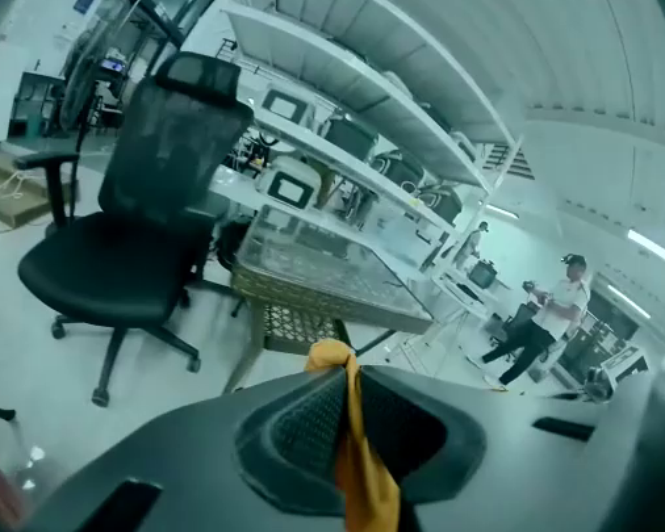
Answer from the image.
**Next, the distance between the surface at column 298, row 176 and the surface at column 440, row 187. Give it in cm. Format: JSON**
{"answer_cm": 92.6}

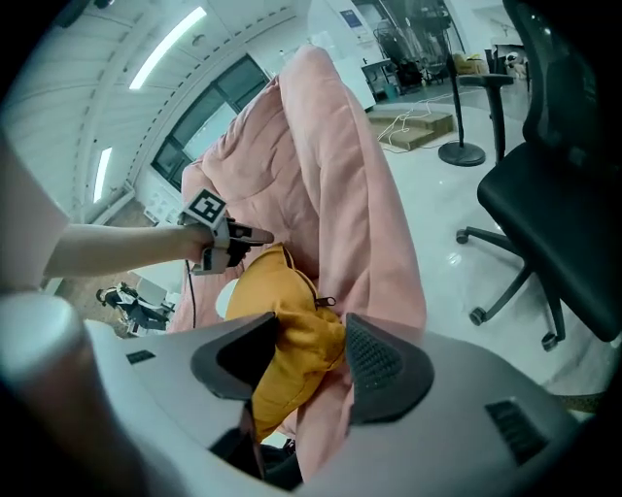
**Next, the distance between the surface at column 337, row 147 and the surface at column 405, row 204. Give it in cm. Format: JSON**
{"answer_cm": 90.7}

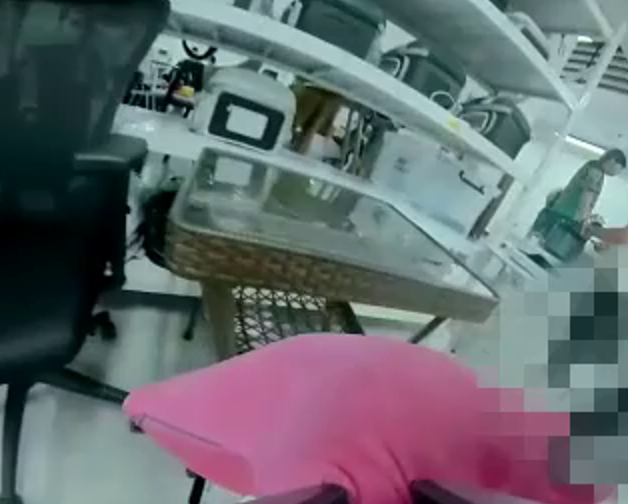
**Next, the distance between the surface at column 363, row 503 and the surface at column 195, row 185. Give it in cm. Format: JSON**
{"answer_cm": 51.8}

